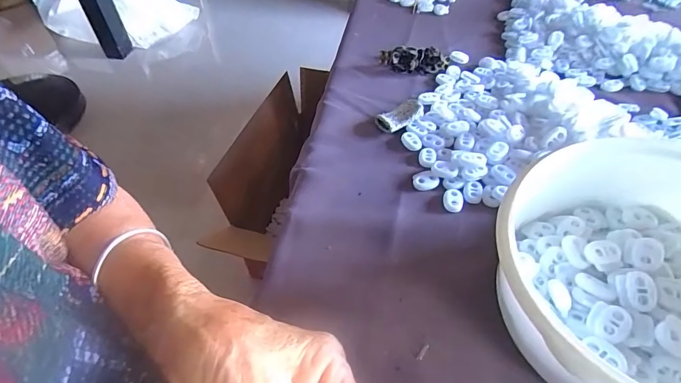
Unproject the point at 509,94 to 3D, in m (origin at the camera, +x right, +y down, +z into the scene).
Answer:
(0.166, -0.095, 0.386)

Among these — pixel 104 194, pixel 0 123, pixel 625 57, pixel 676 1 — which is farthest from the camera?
pixel 676 1

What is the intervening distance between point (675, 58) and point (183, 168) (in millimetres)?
1278

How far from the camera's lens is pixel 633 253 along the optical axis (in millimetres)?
240

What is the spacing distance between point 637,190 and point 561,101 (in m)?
0.121

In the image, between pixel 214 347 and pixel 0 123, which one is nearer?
pixel 214 347

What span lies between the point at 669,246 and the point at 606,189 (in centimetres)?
4.9

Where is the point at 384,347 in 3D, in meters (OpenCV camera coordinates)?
(0.027, 0.096, 0.242)

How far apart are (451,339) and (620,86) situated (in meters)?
0.338

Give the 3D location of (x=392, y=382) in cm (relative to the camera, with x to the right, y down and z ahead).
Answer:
(3.1, 11.3, 23.1)

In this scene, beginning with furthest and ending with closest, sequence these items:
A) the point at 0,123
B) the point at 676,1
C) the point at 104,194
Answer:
the point at 676,1 → the point at 104,194 → the point at 0,123

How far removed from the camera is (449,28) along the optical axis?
516 millimetres

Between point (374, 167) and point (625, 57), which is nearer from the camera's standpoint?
point (374, 167)

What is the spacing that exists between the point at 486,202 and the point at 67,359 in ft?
0.940

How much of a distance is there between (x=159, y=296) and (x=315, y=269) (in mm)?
110

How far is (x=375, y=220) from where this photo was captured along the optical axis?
31.1 centimetres

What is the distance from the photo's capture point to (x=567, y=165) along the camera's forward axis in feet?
0.859

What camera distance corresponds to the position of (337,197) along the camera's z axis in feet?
1.074

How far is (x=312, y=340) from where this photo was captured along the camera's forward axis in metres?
0.196

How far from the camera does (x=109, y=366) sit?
191 millimetres

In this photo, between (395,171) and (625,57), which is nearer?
(395,171)

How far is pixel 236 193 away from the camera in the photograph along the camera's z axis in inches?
26.75

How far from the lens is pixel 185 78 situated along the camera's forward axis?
162.7 centimetres
